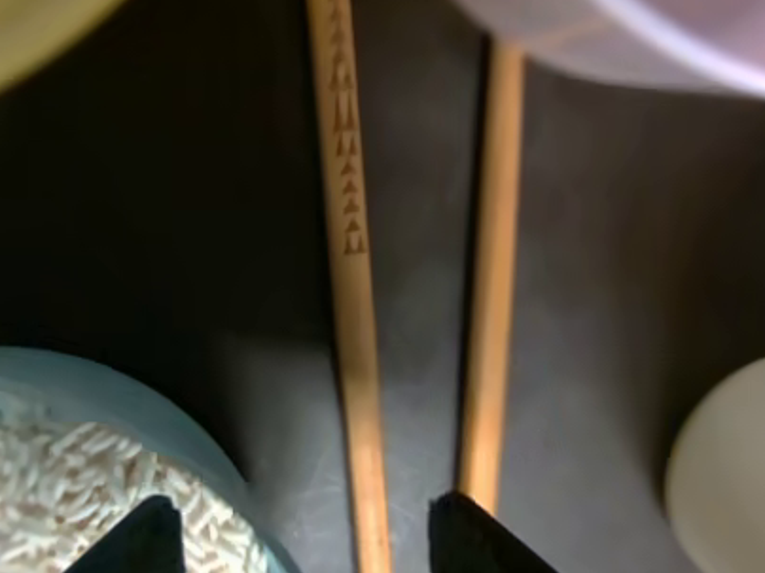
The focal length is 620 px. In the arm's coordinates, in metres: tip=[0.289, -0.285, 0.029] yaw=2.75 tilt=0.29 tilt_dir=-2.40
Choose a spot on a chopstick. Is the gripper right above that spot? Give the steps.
Chopstick: at (328, 4)
Where the gripper would land: (273, 439)
Offset right in the image ≈ 0.008 m
Offset up in the image ≈ 0.082 m
Image right, in the arm's axes = (cos(yaw), sin(yaw)) = (cos(2.75), sin(2.75)) = (-0.924, 0.382)
Image up, in the arm's axes = (-sin(yaw), cos(yaw)) = (-0.382, -0.924)
Move = offset right · image right + offset up · image up = 0.008 · (-0.924, 0.382) + 0.082 · (-0.382, -0.924) = (-0.039, -0.073) m
Target = tip + move = (0.289, -0.285) + (-0.039, -0.073) = (0.250, -0.358) m
Length of the move = √((-0.039)² + (-0.073)²) = 0.083 m
Lined up (within 0.02 m)? 0.083 ≥ 0.02, so no
